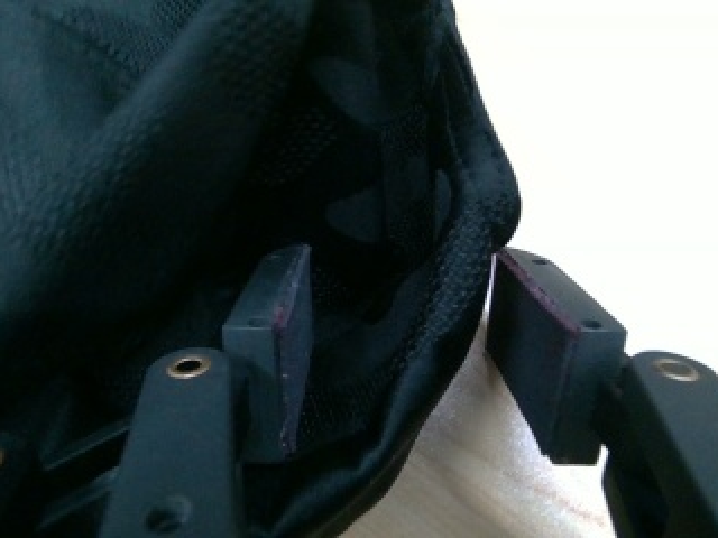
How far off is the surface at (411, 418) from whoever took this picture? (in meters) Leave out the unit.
0.089
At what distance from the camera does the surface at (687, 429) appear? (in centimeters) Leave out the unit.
5.8
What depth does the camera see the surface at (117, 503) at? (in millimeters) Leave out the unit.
48
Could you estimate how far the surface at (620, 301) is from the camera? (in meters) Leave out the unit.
0.128
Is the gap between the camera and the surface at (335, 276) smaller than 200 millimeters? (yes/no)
yes
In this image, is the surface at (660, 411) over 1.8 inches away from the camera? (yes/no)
yes
